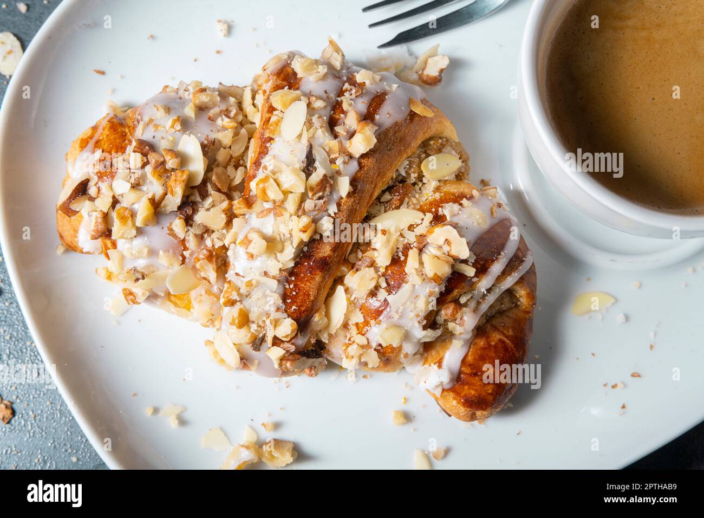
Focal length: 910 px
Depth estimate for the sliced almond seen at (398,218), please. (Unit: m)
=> Close to 0.308 metres.
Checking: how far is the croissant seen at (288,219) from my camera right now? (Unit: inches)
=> Roughly 11.5 inches from the viewpoint.
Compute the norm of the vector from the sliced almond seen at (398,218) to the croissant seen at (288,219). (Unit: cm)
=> Around 3.9 centimetres.
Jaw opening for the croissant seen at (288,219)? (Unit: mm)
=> It's about 107 millimetres across.
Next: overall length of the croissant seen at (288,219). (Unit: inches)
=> Looks like 6.4 inches.
